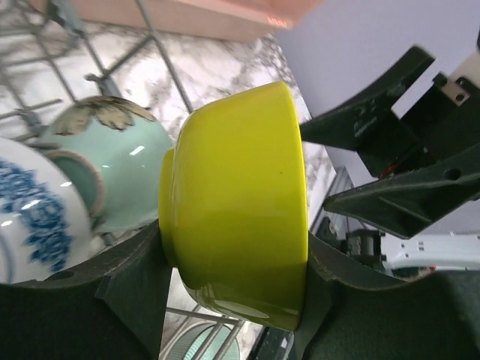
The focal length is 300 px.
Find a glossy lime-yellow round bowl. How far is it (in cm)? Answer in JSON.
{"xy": [232, 206], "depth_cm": 9.3}
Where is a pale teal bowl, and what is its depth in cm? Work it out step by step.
Position in the image: (112, 142)
Endpoints: (76, 187), (163, 128)
Size in pixels = √((163 − 76)² + (187 − 128)²) = 105 px
True size ≈ 8.0 cm
Depth = focal length × true size ÷ size in pixels = 300 × 8.0 ÷ 105 = 22.9 cm
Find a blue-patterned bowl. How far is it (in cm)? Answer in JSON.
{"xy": [46, 236], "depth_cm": 17.1}
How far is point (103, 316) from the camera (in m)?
0.07
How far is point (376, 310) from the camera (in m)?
0.05
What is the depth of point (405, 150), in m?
0.25
